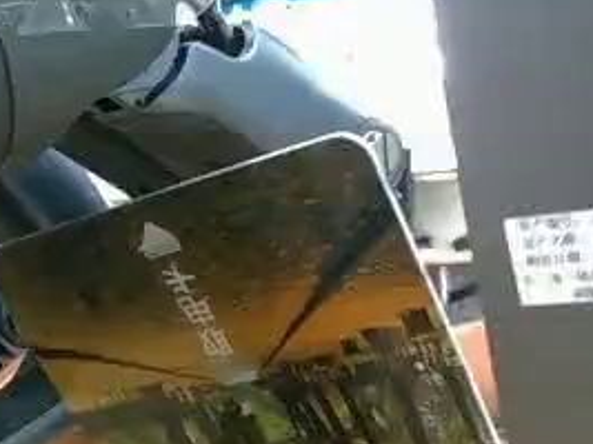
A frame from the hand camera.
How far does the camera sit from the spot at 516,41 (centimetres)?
That's 29.0 cm.
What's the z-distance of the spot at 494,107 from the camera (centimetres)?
I'd estimate 30.0 cm.
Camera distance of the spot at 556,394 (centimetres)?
Close to 31.2 cm.
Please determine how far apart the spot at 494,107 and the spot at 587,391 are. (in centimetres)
Approximately 9.7 cm.
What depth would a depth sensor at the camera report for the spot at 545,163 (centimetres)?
Around 29.4 cm.
